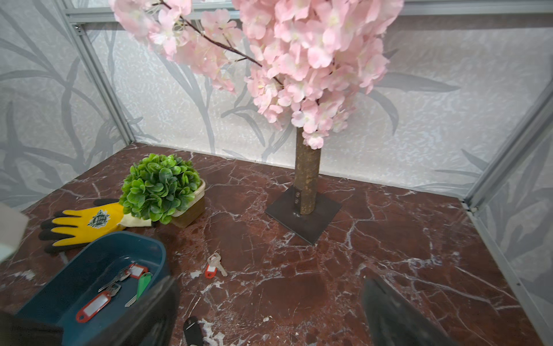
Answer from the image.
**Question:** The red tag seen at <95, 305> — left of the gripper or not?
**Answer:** Yes.

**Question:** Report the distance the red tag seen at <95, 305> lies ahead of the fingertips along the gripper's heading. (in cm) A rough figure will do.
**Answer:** Estimated 14 cm.

